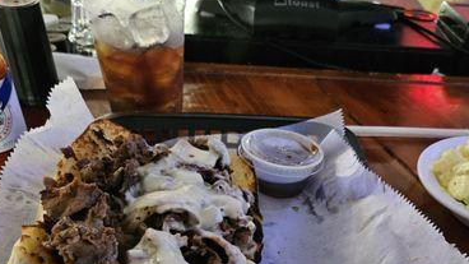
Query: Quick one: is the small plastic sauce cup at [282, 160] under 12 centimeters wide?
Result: Yep
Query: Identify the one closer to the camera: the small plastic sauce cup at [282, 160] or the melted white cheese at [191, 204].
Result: The melted white cheese
